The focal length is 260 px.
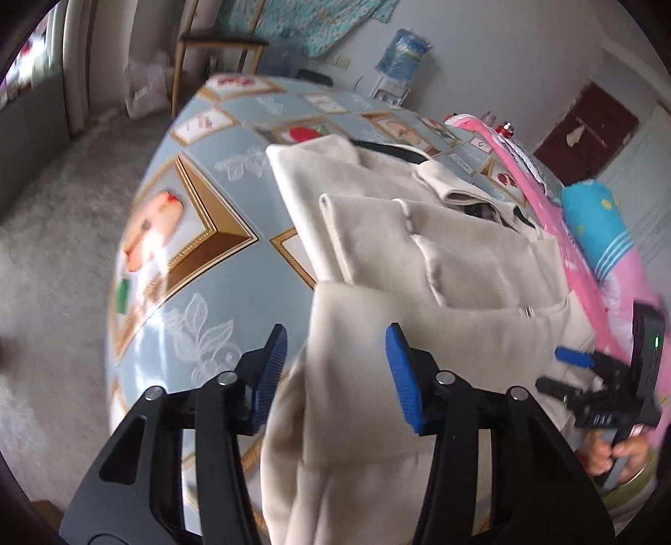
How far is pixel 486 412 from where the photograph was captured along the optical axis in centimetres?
6.3

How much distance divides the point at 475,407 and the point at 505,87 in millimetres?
2710

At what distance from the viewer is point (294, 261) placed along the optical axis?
16.6cm

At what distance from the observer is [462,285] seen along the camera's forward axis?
0.640ft

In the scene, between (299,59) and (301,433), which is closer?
(301,433)

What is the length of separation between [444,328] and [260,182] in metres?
0.173

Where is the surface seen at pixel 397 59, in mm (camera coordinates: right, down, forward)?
(397, -1375, 1260)

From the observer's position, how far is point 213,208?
16.4 centimetres

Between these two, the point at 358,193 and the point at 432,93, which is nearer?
the point at 358,193

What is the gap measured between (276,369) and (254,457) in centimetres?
5.3

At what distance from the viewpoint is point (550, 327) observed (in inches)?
8.13

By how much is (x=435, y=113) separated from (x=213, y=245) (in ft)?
7.578

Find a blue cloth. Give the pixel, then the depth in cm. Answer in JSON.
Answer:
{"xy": [209, 176], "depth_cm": 17.9}

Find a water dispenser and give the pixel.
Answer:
(402, 55)

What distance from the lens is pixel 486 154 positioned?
0.538 metres

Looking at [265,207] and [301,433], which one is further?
[265,207]

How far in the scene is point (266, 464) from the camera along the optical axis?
0.305 ft

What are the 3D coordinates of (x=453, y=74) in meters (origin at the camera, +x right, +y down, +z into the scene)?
(0.929, -1.550, 1.491)

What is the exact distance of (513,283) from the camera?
252 mm
